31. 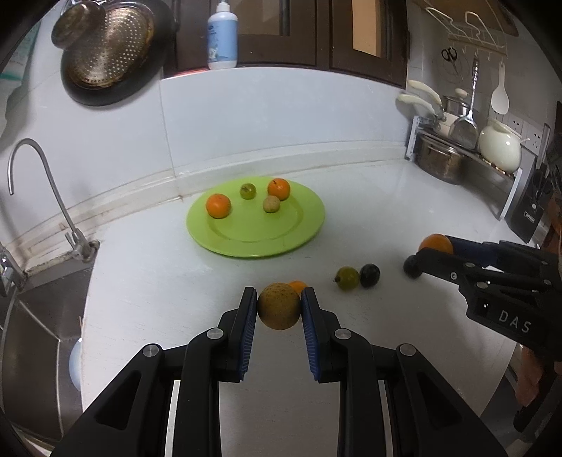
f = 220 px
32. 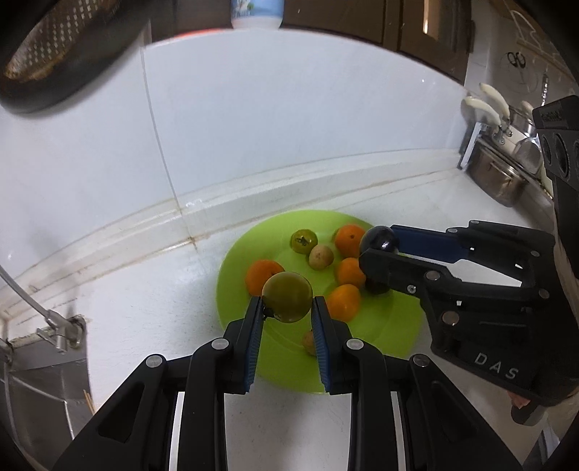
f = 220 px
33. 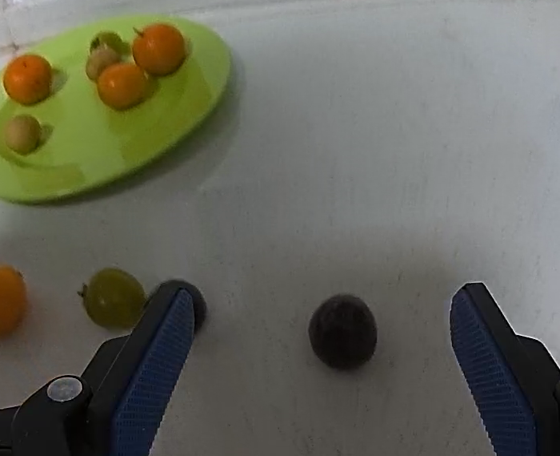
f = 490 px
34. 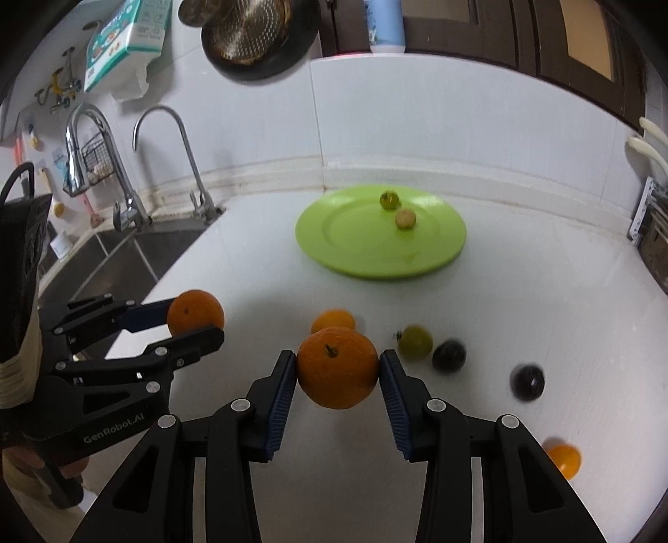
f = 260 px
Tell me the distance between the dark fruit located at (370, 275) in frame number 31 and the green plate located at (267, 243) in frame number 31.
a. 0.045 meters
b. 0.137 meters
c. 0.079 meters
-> b
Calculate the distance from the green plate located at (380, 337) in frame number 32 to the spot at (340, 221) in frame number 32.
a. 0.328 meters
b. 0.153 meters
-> b
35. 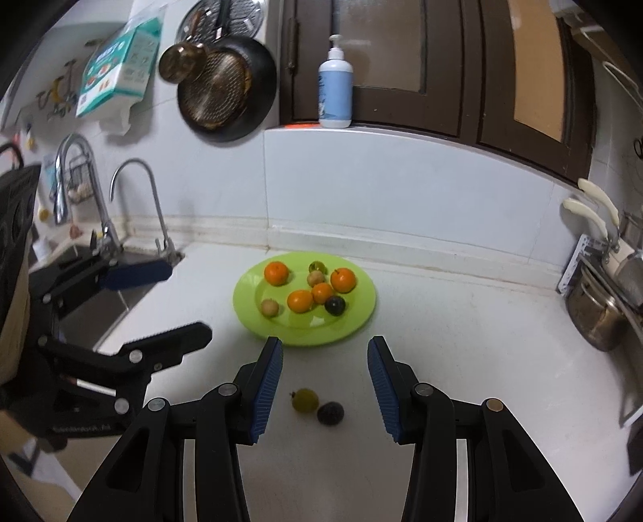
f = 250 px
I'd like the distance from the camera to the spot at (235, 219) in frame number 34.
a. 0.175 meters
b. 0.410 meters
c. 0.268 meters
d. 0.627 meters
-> b
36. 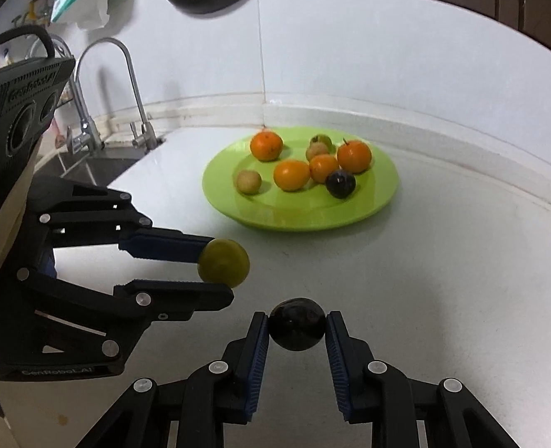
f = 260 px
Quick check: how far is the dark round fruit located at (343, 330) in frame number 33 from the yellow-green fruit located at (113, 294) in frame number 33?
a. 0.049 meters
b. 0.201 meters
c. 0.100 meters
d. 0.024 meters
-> c
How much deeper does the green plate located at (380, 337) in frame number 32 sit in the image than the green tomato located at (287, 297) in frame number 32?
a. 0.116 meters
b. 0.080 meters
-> b
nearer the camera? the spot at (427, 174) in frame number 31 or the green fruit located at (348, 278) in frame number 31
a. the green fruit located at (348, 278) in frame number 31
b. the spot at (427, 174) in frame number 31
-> a
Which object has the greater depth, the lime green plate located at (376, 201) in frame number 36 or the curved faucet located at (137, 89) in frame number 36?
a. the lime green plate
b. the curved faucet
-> b
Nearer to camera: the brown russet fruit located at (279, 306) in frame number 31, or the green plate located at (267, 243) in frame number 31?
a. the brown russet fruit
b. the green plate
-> a
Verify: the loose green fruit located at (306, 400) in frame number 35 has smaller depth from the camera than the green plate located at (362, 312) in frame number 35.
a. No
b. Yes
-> b
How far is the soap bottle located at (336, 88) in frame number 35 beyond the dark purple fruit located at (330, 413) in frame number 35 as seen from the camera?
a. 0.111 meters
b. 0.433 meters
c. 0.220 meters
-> a
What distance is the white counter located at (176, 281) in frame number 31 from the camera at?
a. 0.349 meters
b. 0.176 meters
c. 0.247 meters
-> c
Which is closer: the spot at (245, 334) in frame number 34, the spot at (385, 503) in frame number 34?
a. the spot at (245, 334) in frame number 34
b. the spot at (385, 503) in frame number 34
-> b
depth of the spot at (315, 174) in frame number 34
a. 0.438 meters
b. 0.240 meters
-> a
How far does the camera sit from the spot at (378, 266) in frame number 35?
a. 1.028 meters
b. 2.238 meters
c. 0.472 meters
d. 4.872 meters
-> c
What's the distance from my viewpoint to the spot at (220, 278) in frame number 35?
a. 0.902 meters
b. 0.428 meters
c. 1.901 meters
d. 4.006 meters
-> b
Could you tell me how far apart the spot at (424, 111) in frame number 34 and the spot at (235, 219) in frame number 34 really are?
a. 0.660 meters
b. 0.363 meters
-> b
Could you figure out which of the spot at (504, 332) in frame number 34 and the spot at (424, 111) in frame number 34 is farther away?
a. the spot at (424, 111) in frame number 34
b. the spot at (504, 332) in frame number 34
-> a
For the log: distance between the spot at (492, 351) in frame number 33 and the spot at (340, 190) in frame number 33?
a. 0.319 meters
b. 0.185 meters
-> b
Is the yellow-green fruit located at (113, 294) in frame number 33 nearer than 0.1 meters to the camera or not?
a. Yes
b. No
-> b
